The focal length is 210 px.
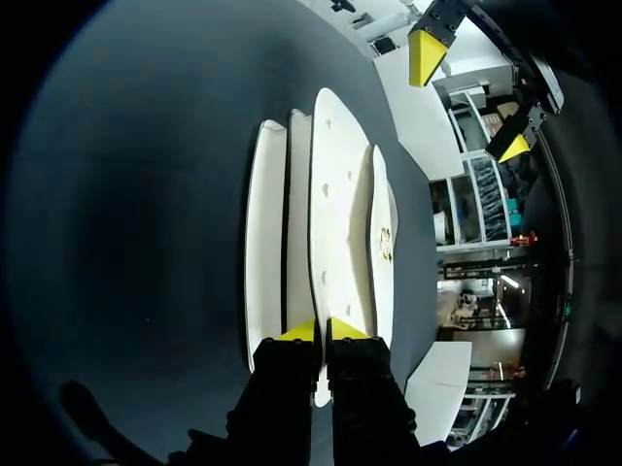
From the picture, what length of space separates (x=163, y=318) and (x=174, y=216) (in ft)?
0.201

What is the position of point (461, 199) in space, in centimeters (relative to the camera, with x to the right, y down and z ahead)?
(183.8, -54.1, 220.9)

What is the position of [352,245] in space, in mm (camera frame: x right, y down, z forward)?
(21, 3, 135)

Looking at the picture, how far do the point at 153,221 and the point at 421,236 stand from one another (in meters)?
0.514

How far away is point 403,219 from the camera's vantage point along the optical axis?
14.85 inches

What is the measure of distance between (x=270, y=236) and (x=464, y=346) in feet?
2.314

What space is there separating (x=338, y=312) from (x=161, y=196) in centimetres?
12.8

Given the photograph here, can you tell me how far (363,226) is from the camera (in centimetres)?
14.7

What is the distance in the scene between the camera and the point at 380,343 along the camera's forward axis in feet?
0.240

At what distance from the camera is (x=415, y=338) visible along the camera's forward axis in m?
0.402

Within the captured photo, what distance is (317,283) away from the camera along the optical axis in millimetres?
102

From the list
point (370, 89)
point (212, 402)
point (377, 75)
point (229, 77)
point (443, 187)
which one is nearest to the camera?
point (212, 402)

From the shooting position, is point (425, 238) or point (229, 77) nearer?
point (229, 77)

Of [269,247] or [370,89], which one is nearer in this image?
[269,247]

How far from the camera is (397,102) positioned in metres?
0.429

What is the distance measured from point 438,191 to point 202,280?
10.422 ft

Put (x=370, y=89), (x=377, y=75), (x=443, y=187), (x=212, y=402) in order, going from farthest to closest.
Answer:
(x=443, y=187) > (x=377, y=75) > (x=370, y=89) > (x=212, y=402)

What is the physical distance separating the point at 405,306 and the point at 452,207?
2.436 meters

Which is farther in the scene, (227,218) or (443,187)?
(443,187)

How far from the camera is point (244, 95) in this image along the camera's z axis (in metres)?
0.138

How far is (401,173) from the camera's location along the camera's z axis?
1.343ft

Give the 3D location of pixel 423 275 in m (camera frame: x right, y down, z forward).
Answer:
(0.254, 0.086, 0.463)

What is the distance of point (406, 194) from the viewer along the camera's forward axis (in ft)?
1.364
